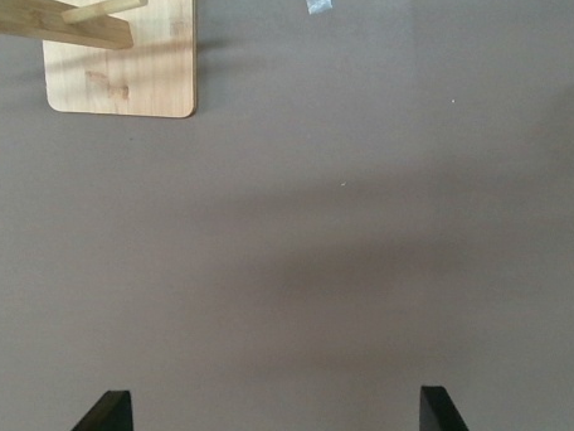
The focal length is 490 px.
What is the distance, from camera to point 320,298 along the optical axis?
1.865 ft

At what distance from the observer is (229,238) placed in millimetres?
562

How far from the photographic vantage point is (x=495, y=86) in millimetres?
489

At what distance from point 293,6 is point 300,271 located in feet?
0.933

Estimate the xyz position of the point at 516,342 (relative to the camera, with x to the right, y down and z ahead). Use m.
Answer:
(0.270, 0.149, 0.558)

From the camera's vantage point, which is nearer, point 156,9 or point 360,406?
point 156,9

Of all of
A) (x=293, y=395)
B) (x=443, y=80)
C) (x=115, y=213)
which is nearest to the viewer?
(x=443, y=80)

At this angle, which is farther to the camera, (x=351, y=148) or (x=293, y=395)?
(x=293, y=395)

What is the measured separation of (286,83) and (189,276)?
248 millimetres

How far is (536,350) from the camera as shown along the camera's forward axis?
1.830 feet

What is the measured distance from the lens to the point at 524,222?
52.2cm

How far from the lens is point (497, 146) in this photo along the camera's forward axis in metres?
0.504

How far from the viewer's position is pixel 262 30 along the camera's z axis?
500mm

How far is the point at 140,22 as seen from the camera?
50.1 cm

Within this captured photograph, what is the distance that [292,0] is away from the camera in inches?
19.27

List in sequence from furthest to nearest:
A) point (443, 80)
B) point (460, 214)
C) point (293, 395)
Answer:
point (293, 395) > point (460, 214) > point (443, 80)

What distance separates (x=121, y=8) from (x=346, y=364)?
17.58 inches

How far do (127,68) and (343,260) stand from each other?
0.310m

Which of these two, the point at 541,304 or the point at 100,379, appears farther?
the point at 100,379

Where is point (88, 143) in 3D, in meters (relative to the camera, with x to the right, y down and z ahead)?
(-0.219, -0.080, 0.550)

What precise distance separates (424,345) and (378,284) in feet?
0.317

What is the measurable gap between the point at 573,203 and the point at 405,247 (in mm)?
186

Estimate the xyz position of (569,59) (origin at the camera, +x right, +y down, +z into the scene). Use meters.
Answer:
(0.285, -0.157, 0.475)
